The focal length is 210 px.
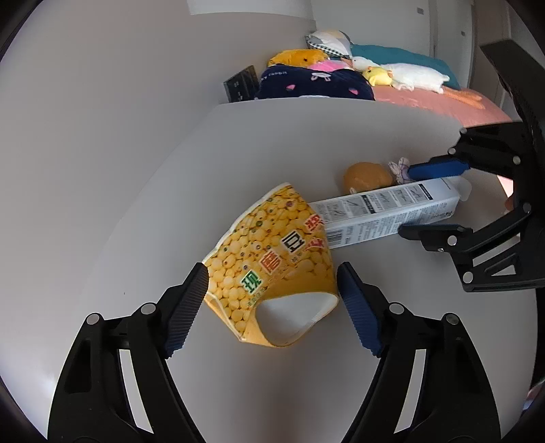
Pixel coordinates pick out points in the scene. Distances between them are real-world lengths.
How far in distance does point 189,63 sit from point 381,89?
3.966 feet

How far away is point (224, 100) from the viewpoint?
0.411 meters

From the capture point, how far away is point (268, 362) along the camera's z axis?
11.2 centimetres

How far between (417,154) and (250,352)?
0.268 meters

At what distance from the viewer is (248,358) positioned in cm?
11.5

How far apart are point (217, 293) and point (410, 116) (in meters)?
0.366

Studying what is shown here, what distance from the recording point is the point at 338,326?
4.69 inches

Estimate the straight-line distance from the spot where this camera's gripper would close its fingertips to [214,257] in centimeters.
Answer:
4.3

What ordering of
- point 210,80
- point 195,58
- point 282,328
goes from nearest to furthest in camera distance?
point 282,328 < point 195,58 < point 210,80

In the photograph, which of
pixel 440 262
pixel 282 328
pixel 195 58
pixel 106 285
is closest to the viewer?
pixel 282 328

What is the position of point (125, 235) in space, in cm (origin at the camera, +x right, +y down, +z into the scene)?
(-17.7, 2.0, 20.3)

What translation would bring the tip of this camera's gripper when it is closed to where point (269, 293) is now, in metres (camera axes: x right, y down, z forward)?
(-0.002, 0.005, -0.022)

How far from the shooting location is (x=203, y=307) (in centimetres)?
14.2

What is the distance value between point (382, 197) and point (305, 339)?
0.114m

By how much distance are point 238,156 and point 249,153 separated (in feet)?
0.046

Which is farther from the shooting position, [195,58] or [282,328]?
[195,58]

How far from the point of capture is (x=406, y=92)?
3.171 feet

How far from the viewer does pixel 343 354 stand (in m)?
0.107

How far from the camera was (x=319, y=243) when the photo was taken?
11.9 centimetres

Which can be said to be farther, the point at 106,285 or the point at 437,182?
the point at 106,285

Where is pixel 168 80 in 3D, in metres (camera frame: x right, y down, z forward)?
(-0.169, -0.220, 0.250)

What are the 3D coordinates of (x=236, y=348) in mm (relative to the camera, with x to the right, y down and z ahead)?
(-25, 87, 120)

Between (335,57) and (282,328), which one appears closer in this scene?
(282,328)

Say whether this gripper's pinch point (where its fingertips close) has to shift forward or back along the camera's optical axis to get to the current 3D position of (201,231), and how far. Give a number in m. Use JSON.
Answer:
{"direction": "forward", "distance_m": 0.056}

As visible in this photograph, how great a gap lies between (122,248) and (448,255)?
323 millimetres

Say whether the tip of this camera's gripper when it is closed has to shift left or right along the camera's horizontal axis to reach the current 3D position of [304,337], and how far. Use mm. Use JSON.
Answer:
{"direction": "right", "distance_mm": 20}

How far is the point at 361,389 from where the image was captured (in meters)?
0.089
